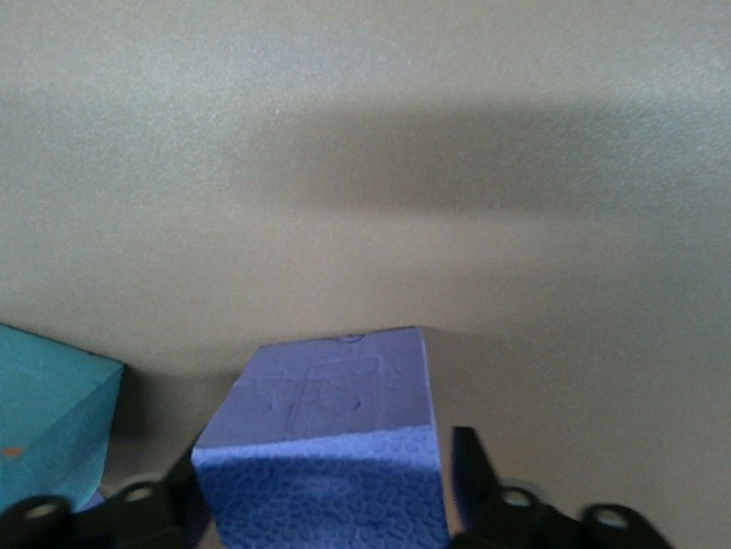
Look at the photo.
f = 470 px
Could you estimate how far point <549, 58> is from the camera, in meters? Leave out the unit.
0.138
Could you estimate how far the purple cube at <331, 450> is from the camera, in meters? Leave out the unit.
0.110
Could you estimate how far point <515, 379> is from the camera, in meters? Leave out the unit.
0.168
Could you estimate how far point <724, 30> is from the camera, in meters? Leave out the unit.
0.134
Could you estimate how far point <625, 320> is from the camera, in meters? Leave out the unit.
0.160
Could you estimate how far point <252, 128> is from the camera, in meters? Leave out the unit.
0.147
